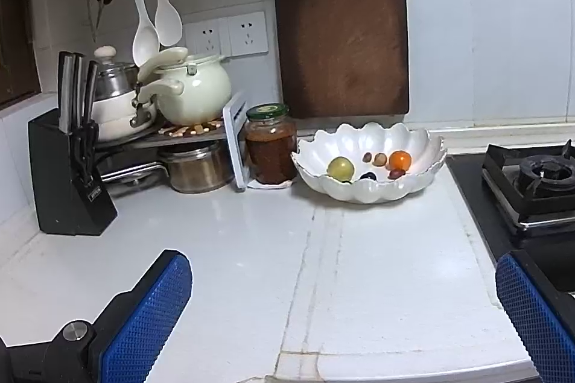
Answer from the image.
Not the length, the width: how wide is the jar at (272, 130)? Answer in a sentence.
The real width of the jar at (272, 130) is roughly 9.3 centimeters.

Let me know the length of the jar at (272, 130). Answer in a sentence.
The estimate for the length of the jar at (272, 130) is 15.4 centimeters.

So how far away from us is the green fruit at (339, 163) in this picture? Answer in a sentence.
The distance between the camera and the green fruit at (339, 163) comes out to 66.7 centimeters.

